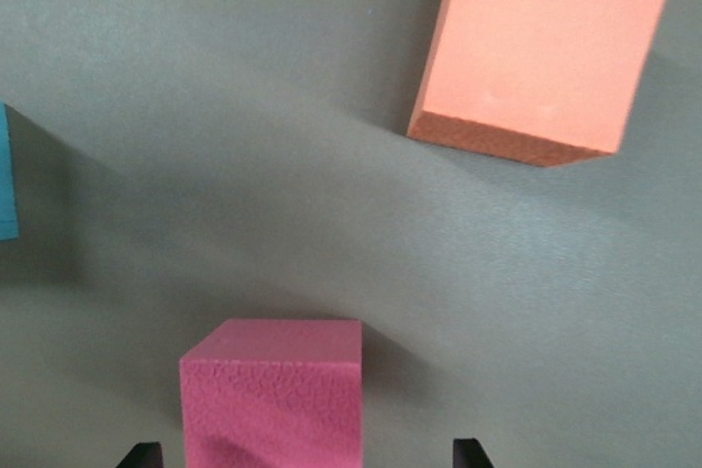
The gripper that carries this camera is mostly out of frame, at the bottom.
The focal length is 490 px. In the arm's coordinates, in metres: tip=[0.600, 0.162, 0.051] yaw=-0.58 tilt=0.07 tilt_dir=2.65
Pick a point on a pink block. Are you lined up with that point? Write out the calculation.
Pink block: at (269, 387)
Where the gripper would land: (309, 447)
Gap right in the picture: about -0.012 m
Gap up in the picture: about 0.022 m
Picture right, in the arm's axes = (cos(yaw), sin(yaw)) = (cos(-0.58), sin(-0.58)) = (0.836, -0.548)
Picture up, in the arm's axes = (-sin(yaw), cos(yaw)) = (0.548, 0.836)
Move = gap right * picture right + gap up * picture up = -0.012 * (0.836, -0.548) + 0.022 * (0.548, 0.836) = (0.002, 0.025) m
New position = tip + move = (0.600, 0.162) + (0.002, 0.025) = (0.602, 0.187) m
Distance to move = sqrt(0.002^2 + 0.025^2) = 0.025 m
Lined up (within 0.02 m)? 0.025 >= 0.02, so no
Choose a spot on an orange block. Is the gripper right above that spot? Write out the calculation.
Orange block: at (540, 42)
Where the gripper would land: (309, 447)
Gap right in the picture: about 0.070 m
Gap up in the picture: about 0.126 m
Picture right, in the arm's axes = (cos(yaw), sin(yaw)) = (cos(-0.58), sin(-0.58)) = (0.836, -0.548)
Picture up, in the arm's axes = (-sin(yaw), cos(yaw)) = (0.548, 0.836)
Move = gap right * picture right + gap up * picture up = 0.070 * (0.836, -0.548) + 0.126 * (0.548, 0.836) = (0.128, 0.067) m
New position = tip + move = (0.600, 0.162) + (0.128, 0.067) = (0.728, 0.229) m
Distance to move = sqrt(0.128^2 + 0.067^2) = 0.144 m
Lined up (within 0.02 m)? 0.144 >= 0.02, so no
